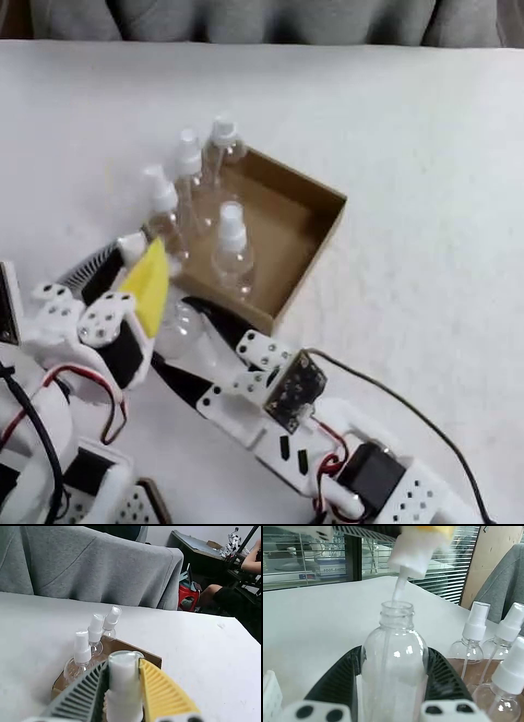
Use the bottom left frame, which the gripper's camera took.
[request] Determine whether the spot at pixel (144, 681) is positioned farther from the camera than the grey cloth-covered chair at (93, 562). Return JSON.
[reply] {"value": false}
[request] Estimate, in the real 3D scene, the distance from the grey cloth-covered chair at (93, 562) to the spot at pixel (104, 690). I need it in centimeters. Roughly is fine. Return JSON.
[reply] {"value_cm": 43}
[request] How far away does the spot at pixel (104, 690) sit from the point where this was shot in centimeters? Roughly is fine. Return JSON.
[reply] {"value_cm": 10}
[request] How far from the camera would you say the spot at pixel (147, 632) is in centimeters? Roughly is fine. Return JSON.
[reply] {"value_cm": 48}
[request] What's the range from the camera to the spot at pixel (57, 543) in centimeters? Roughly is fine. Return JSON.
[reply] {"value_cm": 43}
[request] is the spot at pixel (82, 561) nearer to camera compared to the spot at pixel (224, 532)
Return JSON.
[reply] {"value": true}
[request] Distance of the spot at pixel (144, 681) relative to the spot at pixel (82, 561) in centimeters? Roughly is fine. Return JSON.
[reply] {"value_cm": 43}
